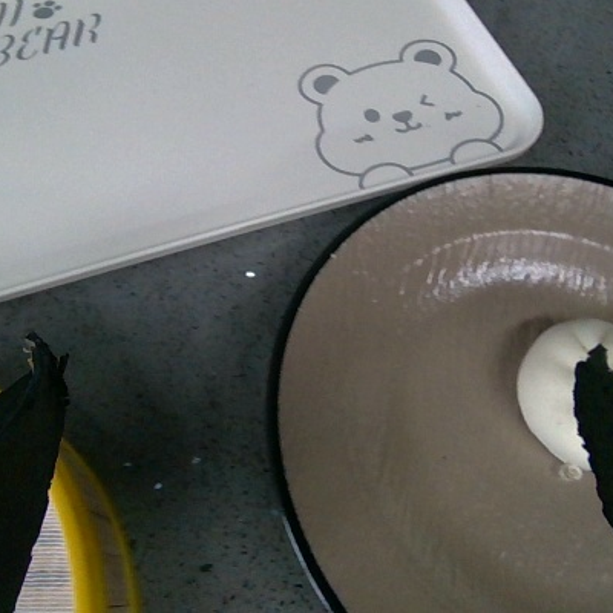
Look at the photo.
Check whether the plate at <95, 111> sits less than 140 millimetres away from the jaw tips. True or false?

false

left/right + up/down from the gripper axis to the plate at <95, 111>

109 millimetres to the left, 42 millimetres down

